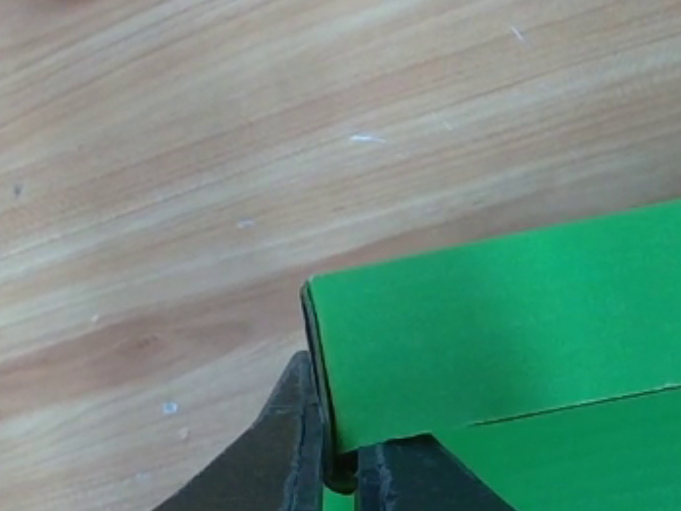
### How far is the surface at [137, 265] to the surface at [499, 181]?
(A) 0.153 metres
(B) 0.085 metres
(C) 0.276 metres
(B) 0.085 metres

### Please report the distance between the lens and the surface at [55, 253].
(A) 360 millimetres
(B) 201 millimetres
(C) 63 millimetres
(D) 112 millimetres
(B) 201 millimetres

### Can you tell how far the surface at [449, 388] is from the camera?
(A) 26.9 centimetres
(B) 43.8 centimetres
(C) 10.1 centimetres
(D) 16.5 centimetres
(C) 10.1 centimetres

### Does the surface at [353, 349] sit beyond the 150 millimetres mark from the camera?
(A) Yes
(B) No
(B) No

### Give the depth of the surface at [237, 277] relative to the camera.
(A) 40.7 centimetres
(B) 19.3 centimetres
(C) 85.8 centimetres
(B) 19.3 centimetres

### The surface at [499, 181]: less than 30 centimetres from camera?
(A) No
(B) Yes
(B) Yes

